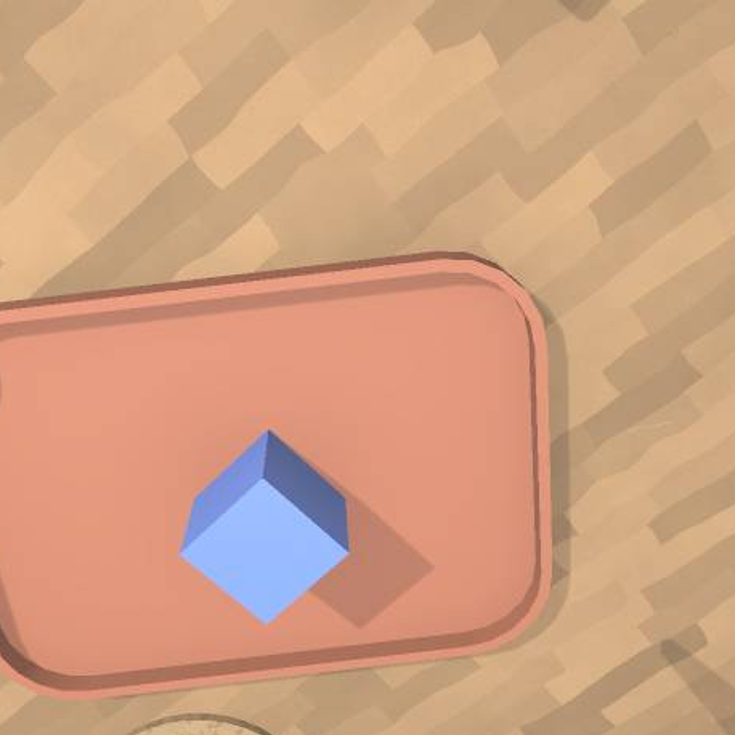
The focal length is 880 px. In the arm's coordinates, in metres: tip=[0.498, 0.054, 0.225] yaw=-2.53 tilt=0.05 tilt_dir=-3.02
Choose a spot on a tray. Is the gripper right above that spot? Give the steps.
Tray: pixel (170, 398)
Where the gripper would land: (331, 251)
Gap right in the image ≈ -0.055 m
Gap up in the image ≈ -0.048 m
Image right, in the arm's axes = (cos(yaw), sin(yaw)) = (cos(-2.53), sin(-2.53)) = (-0.819, -0.574)
Image up, in the arm's axes = (-sin(yaw), cos(yaw)) = (0.574, -0.819)
Move = gap right * image right + gap up * image up = -0.055 * (-0.819, -0.574) + (-0.048) * (0.574, -0.819) = (0.017, 0.071) m
Target = tip + move = (0.498, 0.054) + (0.017, 0.071) = (0.515, 0.125) m
Length of the move = sqrt(0.017^2 + 0.071^2) = 0.073 m
Lined up (within 0.02 m)? 0.073 >= 0.02, so no
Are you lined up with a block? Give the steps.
Block: pixel (267, 528)
Where the gripper would land: (331, 251)
Gap right in the image ≈ -0.022 m
Gap up in the image ≈ -0.078 m
Image right, in the arm's axes = (cos(yaw), sin(yaw)) = (cos(-2.53), sin(-2.53)) = (-0.819, -0.574)
Image up, in the arm's axes = (-sin(yaw), cos(yaw)) = (0.574, -0.819)
Move = gap right * image right + gap up * image up = -0.022 * (-0.819, -0.574) + (-0.078) * (0.574, -0.819) = (-0.027, 0.077) m
Target = tip + move = (0.498, 0.054) + (-0.027, 0.077) = (0.471, 0.131) m
Length of the move = sqrt((-0.027)^2 + 0.077^2) = 0.082 m
Lined up (within 0.02 m)? 0.082 >= 0.02, so no
